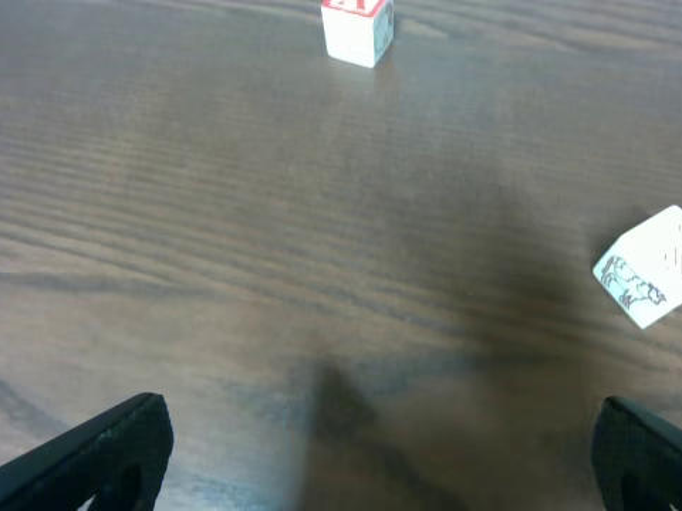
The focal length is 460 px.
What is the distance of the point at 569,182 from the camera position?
21.2 centimetres

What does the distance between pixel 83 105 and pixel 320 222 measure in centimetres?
15.6

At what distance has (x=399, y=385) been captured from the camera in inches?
6.95

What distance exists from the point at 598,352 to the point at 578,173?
8.8 cm

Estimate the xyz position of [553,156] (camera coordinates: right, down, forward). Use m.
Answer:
(0.105, -0.049, 0.219)

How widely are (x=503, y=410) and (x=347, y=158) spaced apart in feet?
0.447

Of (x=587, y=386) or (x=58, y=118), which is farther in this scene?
(x=58, y=118)

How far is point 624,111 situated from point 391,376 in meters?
0.184

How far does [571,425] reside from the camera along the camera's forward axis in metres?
0.163

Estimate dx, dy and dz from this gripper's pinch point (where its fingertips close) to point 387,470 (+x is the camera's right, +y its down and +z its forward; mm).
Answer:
(10, 43, 69)

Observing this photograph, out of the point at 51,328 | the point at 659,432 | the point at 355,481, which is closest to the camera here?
the point at 659,432

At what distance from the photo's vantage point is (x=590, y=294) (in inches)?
7.29

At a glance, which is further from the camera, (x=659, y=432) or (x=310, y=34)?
(x=310, y=34)

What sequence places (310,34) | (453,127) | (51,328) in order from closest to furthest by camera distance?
(51,328) < (453,127) < (310,34)

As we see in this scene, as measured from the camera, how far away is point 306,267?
0.204 meters

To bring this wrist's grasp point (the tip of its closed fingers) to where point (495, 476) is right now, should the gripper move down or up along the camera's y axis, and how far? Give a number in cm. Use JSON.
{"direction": "down", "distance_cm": 4.4}

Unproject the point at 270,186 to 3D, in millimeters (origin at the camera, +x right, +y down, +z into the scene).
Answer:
(-33, -33, 226)

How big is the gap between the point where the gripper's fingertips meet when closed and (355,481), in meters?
0.082

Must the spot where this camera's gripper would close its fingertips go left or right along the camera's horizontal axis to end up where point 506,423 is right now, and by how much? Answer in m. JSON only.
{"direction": "right", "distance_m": 0.055}

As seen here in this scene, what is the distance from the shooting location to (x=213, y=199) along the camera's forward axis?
0.226 meters

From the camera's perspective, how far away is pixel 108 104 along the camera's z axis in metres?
0.262

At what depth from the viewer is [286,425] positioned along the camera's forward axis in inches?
6.87

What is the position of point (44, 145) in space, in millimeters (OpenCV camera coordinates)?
(-154, -58, 252)

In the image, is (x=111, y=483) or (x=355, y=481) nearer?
(x=111, y=483)

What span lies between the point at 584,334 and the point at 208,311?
15.5cm

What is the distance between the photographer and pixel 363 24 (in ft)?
0.777

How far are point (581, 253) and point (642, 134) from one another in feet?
0.267
